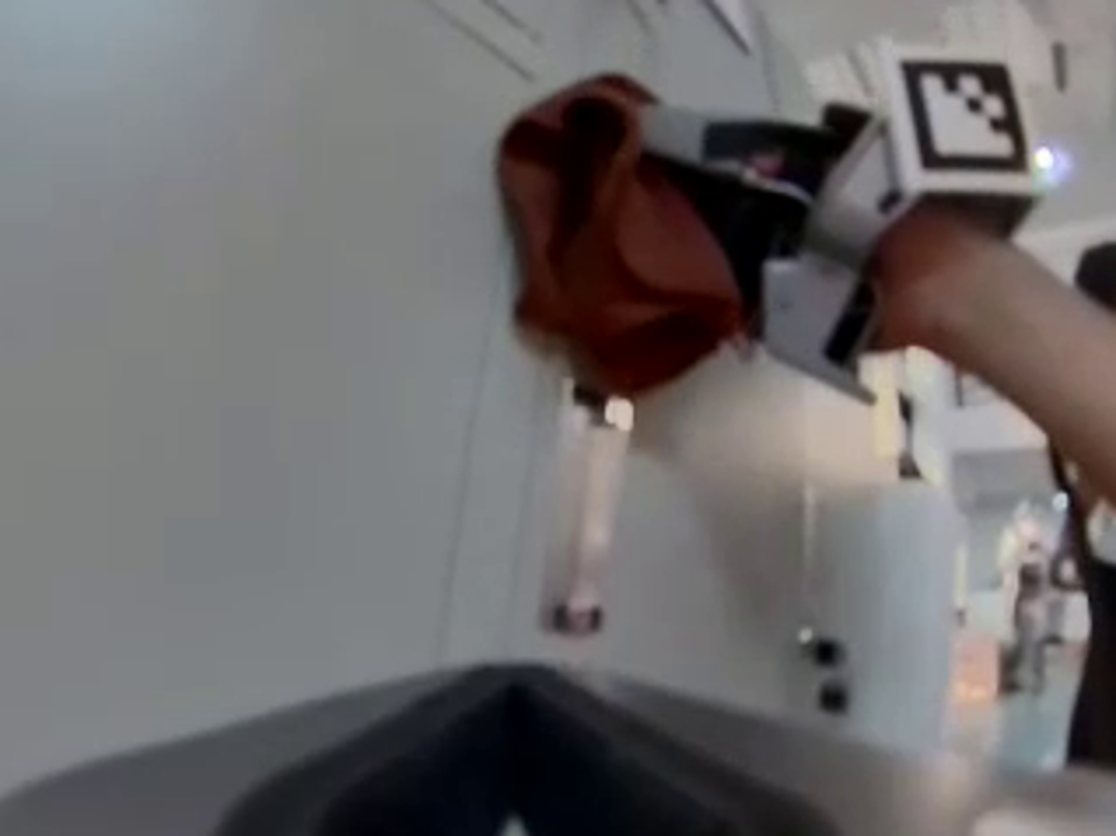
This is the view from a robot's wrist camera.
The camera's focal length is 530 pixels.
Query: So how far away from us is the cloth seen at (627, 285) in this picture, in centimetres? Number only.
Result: 21.0
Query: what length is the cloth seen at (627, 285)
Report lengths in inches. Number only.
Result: 5.3
